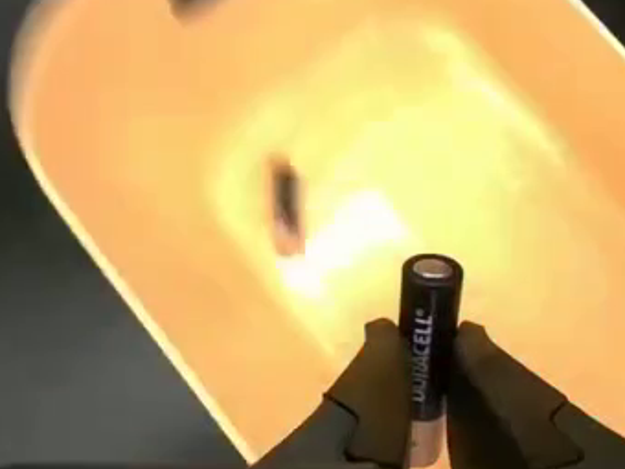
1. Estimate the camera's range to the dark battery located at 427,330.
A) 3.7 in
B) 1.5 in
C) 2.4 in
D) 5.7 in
A
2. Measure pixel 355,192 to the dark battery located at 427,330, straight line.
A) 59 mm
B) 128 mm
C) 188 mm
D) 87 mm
C
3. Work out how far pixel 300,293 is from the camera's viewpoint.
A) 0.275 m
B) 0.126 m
A
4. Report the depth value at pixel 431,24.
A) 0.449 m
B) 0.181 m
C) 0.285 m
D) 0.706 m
C
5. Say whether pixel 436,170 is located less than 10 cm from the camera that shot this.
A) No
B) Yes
A
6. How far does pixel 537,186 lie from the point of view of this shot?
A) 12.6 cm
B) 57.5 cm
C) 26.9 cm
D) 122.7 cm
C
